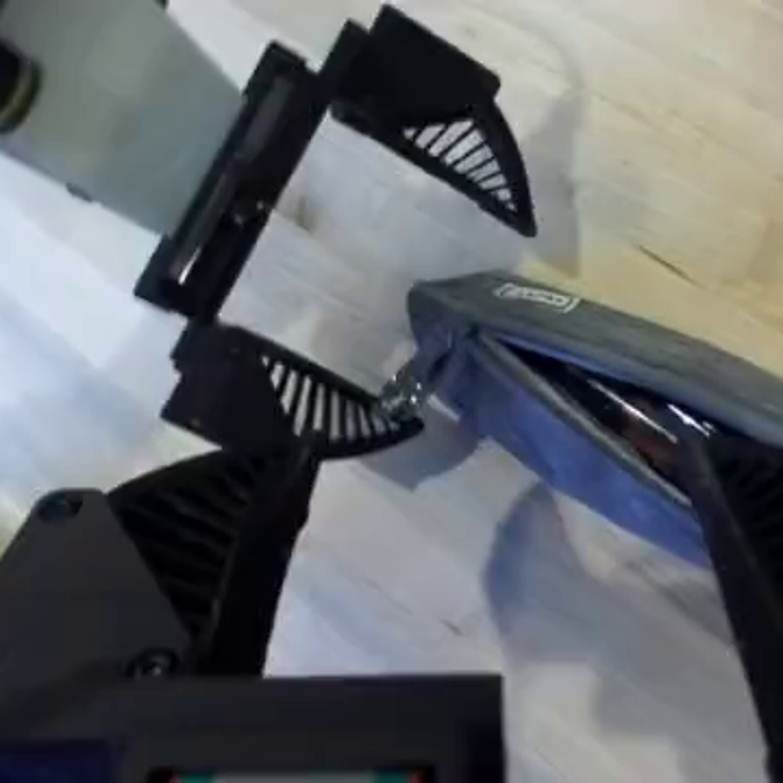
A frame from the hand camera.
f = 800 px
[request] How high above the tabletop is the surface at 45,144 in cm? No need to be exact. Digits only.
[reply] 23
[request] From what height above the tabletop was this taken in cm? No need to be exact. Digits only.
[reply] 40
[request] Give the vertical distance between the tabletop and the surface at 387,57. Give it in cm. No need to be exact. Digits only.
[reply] 15
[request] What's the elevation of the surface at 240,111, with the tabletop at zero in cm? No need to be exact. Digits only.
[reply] 17
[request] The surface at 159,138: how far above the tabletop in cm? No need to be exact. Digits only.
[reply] 20
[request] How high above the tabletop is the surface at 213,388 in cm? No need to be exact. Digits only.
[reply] 13
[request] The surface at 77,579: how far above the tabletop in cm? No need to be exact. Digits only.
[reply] 31
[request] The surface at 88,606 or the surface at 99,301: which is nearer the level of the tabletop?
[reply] surface at 99,301
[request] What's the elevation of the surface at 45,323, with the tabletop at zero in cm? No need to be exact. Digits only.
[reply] 0
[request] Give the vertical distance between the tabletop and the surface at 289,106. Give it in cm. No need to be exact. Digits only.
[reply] 16
